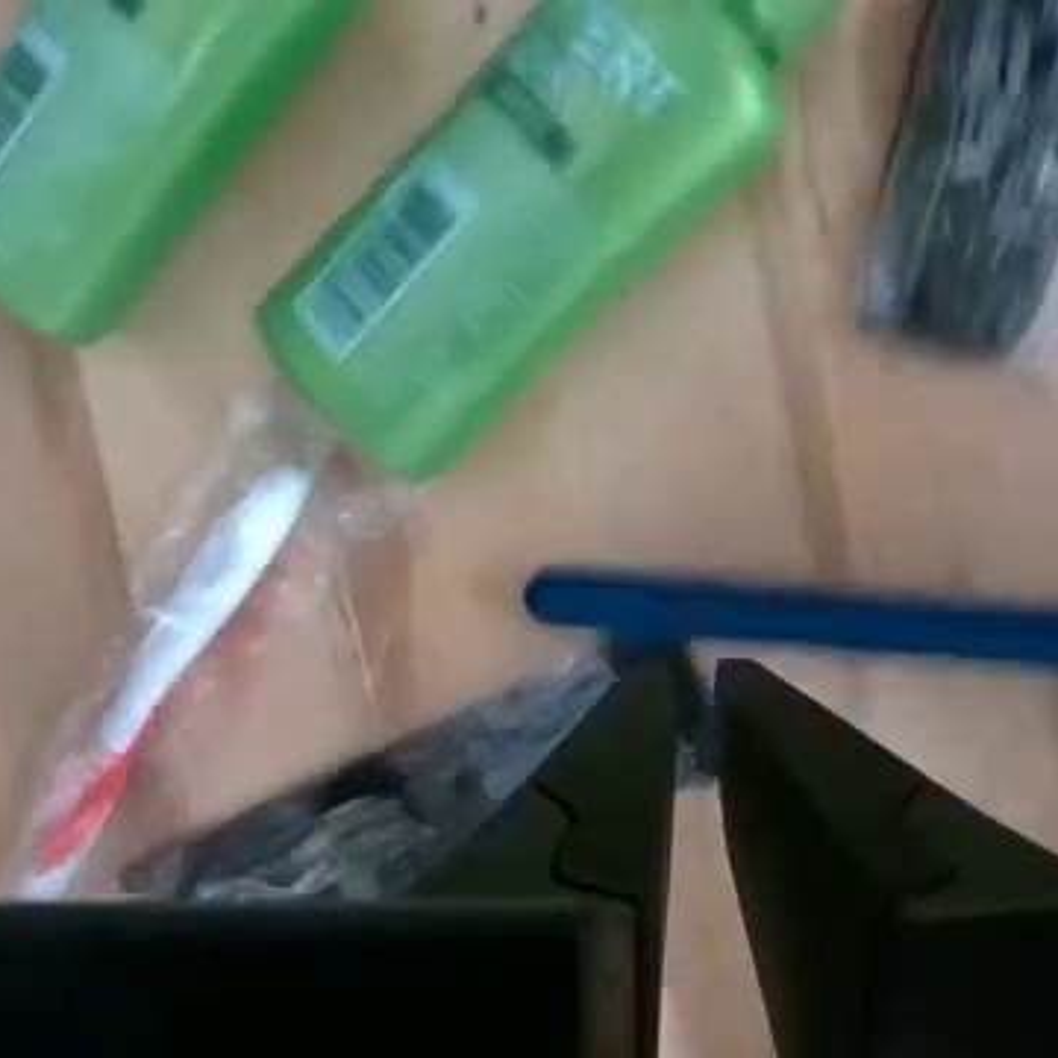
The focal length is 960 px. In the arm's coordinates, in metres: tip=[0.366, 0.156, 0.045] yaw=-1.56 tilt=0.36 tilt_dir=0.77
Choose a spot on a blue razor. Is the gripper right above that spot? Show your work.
Blue razor: pixel (921, 624)
Going straight down, the gripper lands at: (747, 627)
Gap right in the picture ≈ 0.025 m
Gap up in the picture ≈ 0.002 m
Picture right, in the arm's axes = (cos(yaw), sin(yaw)) = (cos(-1.56), sin(-1.56)) = (0.011, -1.000)
Picture up, in the arm's axes = (-sin(yaw), cos(yaw)) = (1.000, 0.011)
Move = gap right × picture right + gap up × picture up = 0.025 × (0.011, -1.000) + 0.002 × (1.000, 0.011) = (0.002, -0.025) m
Goal = tip + move = (0.366, 0.156) + (0.002, -0.025) = (0.368, 0.131) m
Distance to move = √(0.002² + (-0.025)²) = 0.025 m
Lined up (within 0.02 m)? 0.025 ≥ 0.02, so no
